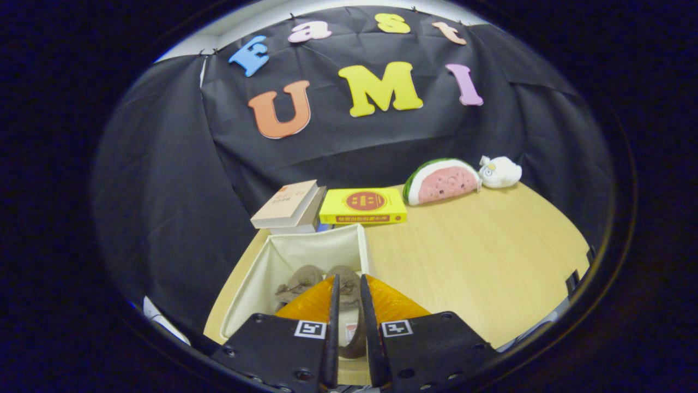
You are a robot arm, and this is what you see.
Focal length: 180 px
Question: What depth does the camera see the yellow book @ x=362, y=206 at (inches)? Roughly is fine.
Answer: 21 in

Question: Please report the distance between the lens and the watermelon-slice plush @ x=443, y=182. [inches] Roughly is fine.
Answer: 21 in

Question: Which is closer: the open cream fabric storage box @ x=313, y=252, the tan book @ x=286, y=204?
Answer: the open cream fabric storage box

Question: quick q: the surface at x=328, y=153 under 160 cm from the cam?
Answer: yes

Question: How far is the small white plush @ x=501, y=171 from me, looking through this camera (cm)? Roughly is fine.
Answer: 49 cm

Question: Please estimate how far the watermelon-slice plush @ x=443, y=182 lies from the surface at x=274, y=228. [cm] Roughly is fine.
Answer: 57 cm

